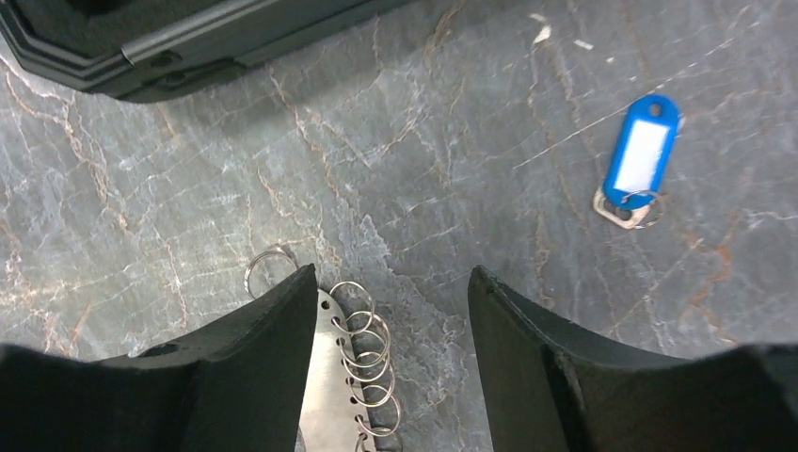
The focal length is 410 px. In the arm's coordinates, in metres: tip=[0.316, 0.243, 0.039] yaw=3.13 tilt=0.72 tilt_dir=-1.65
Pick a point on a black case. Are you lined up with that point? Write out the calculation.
Black case: at (200, 51)
Spot straight below the gripper: (389, 253)
Error right in the image ≈ -0.058 m
Error up in the image ≈ 0.072 m
Image right, in the arm's axes = (cos(yaw), sin(yaw)) = (cos(3.13), sin(3.13)) = (-1.000, 0.012)
Image up, in the arm's axes = (-sin(yaw), cos(yaw)) = (-0.012, -1.000)
Move = error right × image right + error up × image up = -0.058 × (-1.000, 0.012) + 0.072 × (-0.012, -1.000) = (0.057, -0.073) m
New position = tip + move = (0.316, 0.243) + (0.057, -0.073) = (0.373, 0.170) m
Length of the move = √(0.057² + (-0.073)²) = 0.093 m
Lined up (within 0.02 m)? 0.093 ≥ 0.02, so no
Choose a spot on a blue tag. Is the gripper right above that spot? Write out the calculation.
Blue tag: at (646, 138)
Spot straight below the gripper: (389, 253)
Error right in the image ≈ 0.107 m
Error up in the image ≈ 0.049 m
Image right, in the arm's axes = (cos(yaw), sin(yaw)) = (cos(3.13), sin(3.13)) = (-1.000, 0.012)
Image up, in the arm's axes = (-sin(yaw), cos(yaw)) = (-0.012, -1.000)
Move = error right × image right + error up × image up = 0.107 × (-1.000, 0.012) + 0.049 × (-0.012, -1.000) = (-0.108, -0.048) m
New position = tip + move = (0.316, 0.243) + (-0.108, -0.048) = (0.208, 0.195) m
Length of the move = √((-0.108)² + (-0.048)²) = 0.118 m
Lined up (within 0.02 m)? 0.118 ≥ 0.02, so no
